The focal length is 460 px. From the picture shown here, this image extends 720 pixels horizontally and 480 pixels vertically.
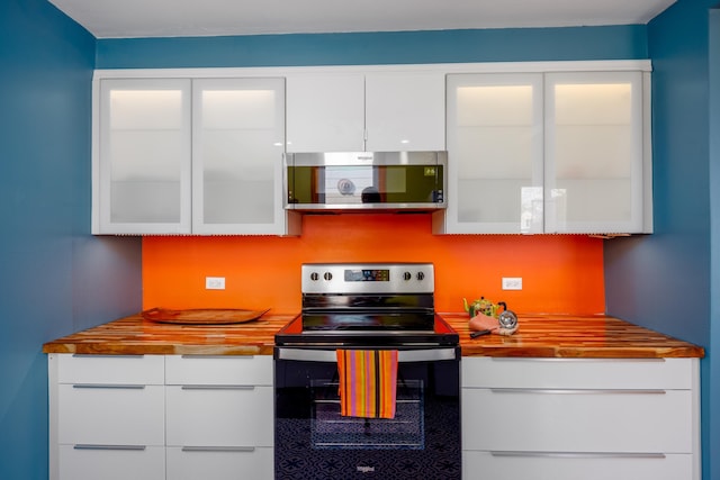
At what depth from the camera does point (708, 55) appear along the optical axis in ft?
6.10

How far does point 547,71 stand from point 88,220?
7.98ft

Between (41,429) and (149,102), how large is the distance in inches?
63.3

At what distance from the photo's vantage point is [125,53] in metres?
2.46

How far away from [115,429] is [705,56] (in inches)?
116

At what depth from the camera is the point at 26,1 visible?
76.2 inches

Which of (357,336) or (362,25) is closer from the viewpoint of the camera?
(357,336)

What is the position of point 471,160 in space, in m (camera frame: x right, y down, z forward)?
(0.56, -0.40, 2.30)

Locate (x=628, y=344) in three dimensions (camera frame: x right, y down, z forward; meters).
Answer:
(1.15, 0.45, 1.96)

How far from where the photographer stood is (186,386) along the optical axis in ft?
6.57

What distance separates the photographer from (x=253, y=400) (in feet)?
6.53

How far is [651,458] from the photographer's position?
1.93 m

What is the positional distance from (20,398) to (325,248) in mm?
1564

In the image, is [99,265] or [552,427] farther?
[99,265]

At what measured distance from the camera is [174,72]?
2.34m

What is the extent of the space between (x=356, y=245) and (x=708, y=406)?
70.2 inches

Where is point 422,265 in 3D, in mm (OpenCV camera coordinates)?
(347, 144, 2547)

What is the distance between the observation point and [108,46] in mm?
2459

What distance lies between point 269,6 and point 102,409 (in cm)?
198

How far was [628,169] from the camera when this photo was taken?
7.41ft

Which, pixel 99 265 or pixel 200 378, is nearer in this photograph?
pixel 200 378
